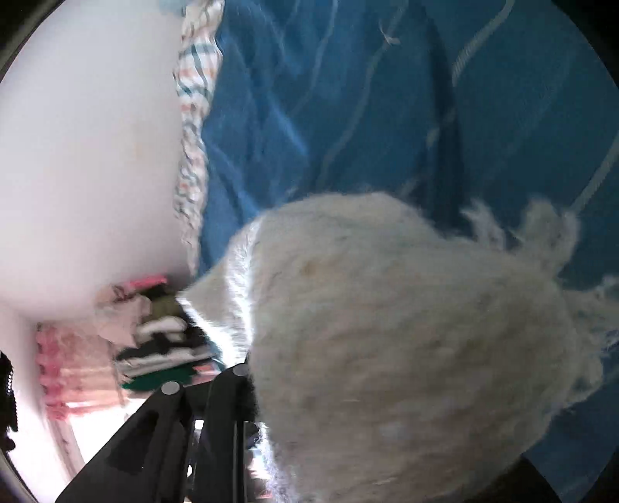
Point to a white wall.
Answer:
[85,154]

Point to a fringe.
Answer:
(542, 228)

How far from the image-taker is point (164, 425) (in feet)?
0.17
